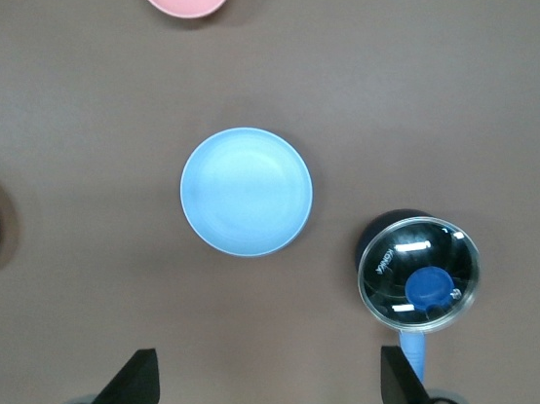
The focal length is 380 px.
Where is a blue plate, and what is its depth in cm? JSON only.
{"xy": [246, 185], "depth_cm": 59.3}
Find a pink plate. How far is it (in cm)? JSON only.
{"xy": [187, 0], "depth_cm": 52.6}
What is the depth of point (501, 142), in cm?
57.0
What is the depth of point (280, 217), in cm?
60.1
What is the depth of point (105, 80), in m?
0.567
